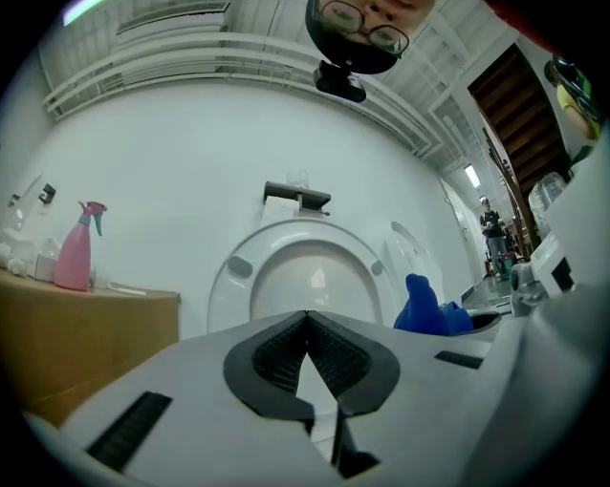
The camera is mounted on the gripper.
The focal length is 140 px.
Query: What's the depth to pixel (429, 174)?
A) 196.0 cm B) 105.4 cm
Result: A) 196.0 cm
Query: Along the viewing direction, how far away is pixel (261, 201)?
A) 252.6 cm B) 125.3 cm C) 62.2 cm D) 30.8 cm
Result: C) 62.2 cm
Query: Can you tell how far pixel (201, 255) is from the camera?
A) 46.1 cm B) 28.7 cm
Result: A) 46.1 cm
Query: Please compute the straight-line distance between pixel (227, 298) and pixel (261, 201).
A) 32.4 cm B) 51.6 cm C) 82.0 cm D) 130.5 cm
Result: B) 51.6 cm
